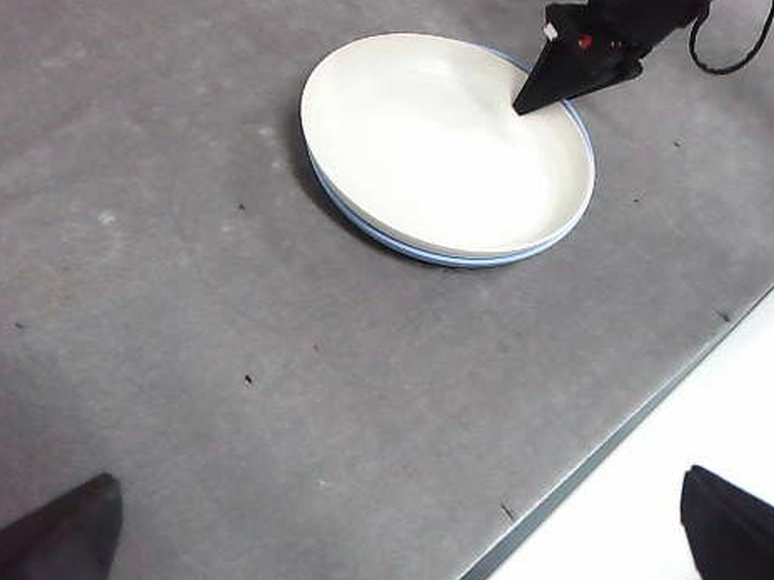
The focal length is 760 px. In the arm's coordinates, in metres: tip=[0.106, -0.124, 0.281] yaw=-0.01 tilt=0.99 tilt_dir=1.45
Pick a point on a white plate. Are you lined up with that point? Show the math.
White plate: pixel (432, 140)
Where the gripper would land if it went straight down: below the picture
Gap right in the picture ≈ 0.060 m
Gap up in the picture ≈ 0.361 m
Picture right, in the arm's axes = (cos(yaw), sin(yaw)) = (cos(-0.01), sin(-0.01)) = (1.000, -0.010)
Picture up, in the arm's axes = (-sin(yaw), cos(yaw)) = (0.010, 1.000)
Move = gap right × picture right + gap up × picture up = 0.060 × (1.000, -0.010) + 0.361 × (0.010, 1.000) = (0.064, 0.360) m
New position = tip + move = (0.106, -0.124) + (0.064, 0.360) = (0.170, 0.236) m
Distance to move = √(0.064² + 0.360²) = 0.366 m
Lined up (within 0.02 m)? 0.366 ≥ 0.02, so no
